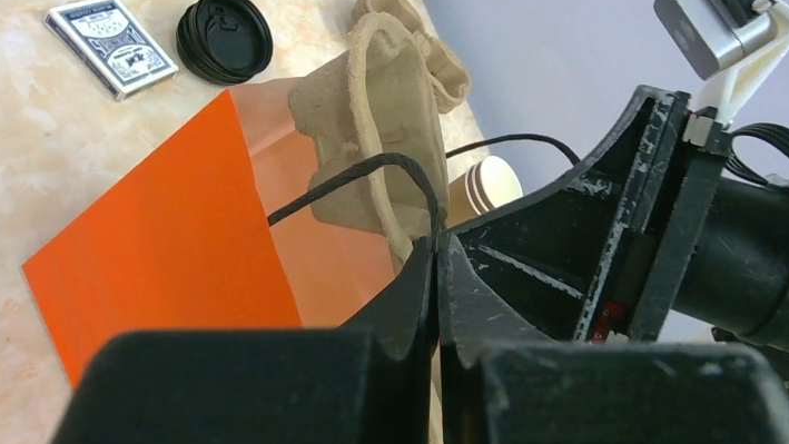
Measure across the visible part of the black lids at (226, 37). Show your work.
Actual size ≈ 10.1 cm
Edges: (185, 65), (261, 15)
Size in pixels = √((261 − 185)² + (65 − 15)²) = 91 px
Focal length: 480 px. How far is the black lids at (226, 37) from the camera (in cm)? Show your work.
Depth = focal length × actual size ÷ size in pixels = 480 × 10.1 ÷ 91 = 53.3 cm
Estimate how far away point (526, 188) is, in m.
0.930
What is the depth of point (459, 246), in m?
0.134
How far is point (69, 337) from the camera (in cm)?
33.4
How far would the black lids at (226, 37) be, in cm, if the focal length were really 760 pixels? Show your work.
Depth = focal length × actual size ÷ size in pixels = 760 × 10.1 ÷ 91 = 84.4 cm
